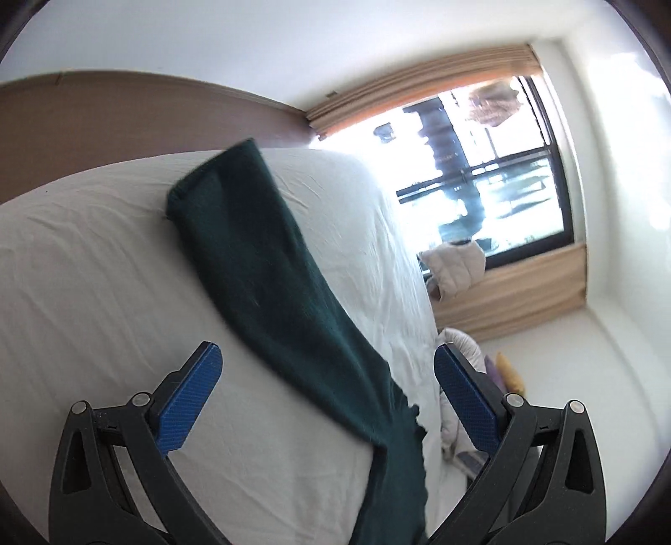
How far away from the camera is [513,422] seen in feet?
0.165

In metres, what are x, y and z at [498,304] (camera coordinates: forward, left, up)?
(2.233, -1.726, -0.394)

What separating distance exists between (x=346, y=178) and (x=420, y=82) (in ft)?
5.923

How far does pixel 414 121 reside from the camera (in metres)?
2.965

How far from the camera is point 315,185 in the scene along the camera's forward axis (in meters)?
0.430

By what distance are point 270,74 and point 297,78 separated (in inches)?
9.33

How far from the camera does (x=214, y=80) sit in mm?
949

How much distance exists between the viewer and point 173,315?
0.158m

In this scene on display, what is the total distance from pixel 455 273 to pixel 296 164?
2.124 metres

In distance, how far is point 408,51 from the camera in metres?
1.286

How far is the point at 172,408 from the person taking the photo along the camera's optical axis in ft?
0.203

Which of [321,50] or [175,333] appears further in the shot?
[321,50]

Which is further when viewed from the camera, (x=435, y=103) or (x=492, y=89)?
(x=435, y=103)

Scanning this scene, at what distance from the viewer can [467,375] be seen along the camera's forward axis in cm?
7.9

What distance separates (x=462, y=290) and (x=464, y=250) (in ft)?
1.363

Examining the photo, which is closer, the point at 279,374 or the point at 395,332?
the point at 279,374

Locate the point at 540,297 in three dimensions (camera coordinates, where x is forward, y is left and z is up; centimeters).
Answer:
(205.1, -222.7, -32.1)
